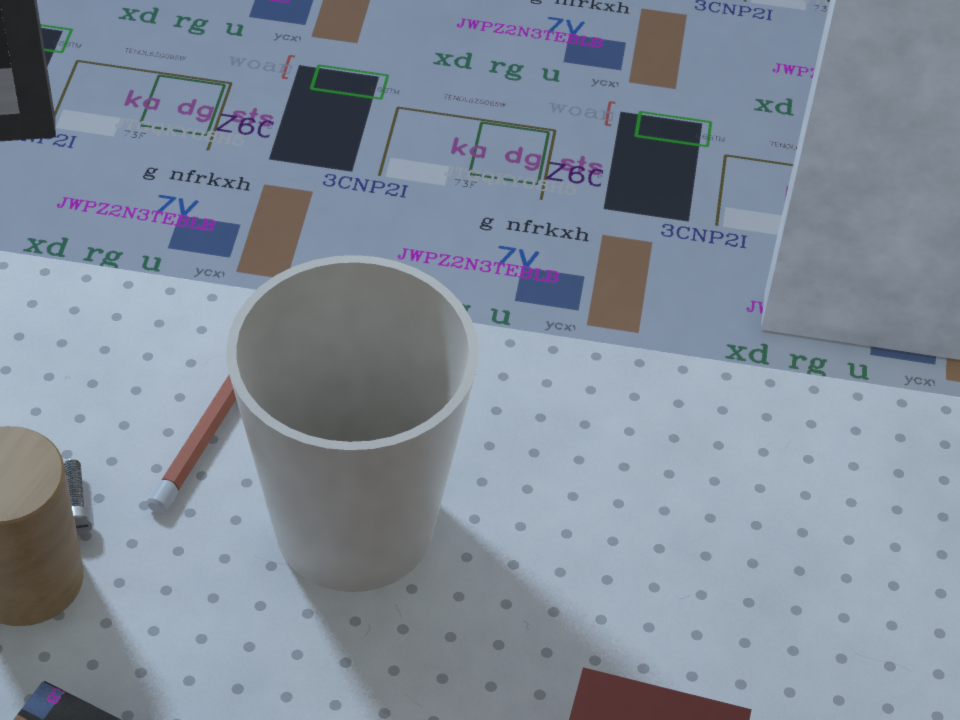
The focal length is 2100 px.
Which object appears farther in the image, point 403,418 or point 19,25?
point 403,418

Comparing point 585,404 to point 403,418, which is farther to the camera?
point 585,404

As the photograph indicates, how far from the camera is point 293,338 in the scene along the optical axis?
0.66 meters

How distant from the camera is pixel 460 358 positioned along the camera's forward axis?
2.113ft

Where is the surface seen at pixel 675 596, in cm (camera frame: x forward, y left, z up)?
(68.9, -6.4, -7.8)

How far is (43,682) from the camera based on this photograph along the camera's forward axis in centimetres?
63.8

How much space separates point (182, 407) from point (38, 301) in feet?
0.24

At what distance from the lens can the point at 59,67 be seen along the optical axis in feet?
7.13

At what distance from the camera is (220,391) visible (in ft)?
2.38

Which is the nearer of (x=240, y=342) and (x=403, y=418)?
(x=240, y=342)

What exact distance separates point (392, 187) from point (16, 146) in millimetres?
380

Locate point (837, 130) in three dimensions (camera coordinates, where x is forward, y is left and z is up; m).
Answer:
(1.774, -0.302, 0.194)

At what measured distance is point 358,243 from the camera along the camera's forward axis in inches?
80.19

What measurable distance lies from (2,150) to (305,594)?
150.1cm

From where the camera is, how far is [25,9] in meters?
0.57

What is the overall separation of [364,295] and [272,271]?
135.9cm

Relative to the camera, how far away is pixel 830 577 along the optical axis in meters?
0.70

